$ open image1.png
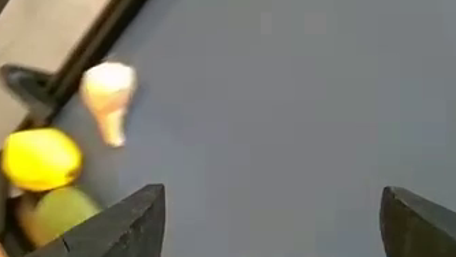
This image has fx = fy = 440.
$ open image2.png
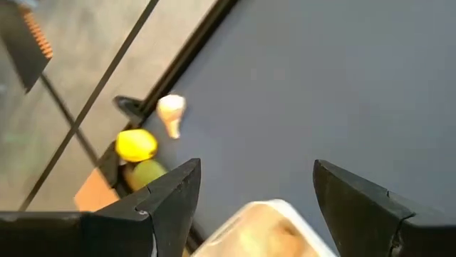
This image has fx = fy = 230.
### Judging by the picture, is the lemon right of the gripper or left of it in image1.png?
left

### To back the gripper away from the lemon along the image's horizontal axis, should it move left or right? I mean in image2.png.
right

